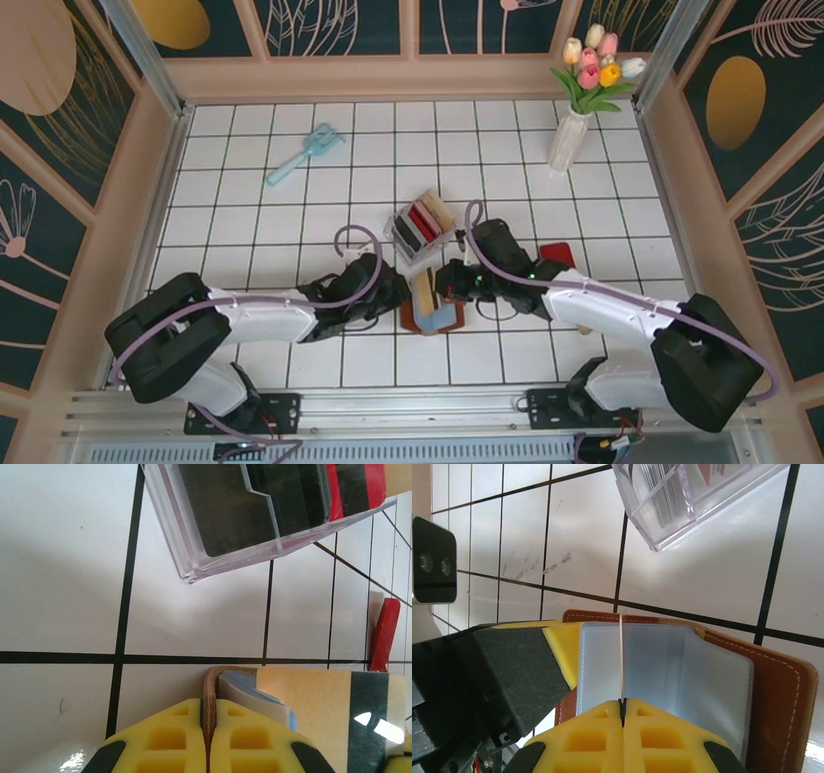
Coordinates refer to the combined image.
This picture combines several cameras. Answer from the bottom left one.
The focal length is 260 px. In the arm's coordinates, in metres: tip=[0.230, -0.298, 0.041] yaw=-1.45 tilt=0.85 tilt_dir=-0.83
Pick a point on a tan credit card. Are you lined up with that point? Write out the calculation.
Tan credit card: pixel (322, 708)
Spot straight below the gripper: (159, 693)
Gap right in the image: about 0.031 m
Gap up in the image: about 0.001 m
Image right, in the arm's axes = (cos(yaw), sin(yaw)) = (cos(-1.45), sin(-1.45)) = (0.121, -0.993)
Image up, in the arm's axes = (-sin(yaw), cos(yaw)) = (0.993, 0.121)
Move = gap right * image right + gap up * image up = 0.031 * (0.121, -0.993) + 0.001 * (0.993, 0.121) = (0.005, -0.031) m
New position = tip + move = (0.230, -0.298) + (0.005, -0.031) = (0.235, -0.329) m
Distance to move = sqrt(0.005^2 + (-0.031)^2) = 0.031 m
Lined up (within 0.02 m)? 0.031 >= 0.02, so no
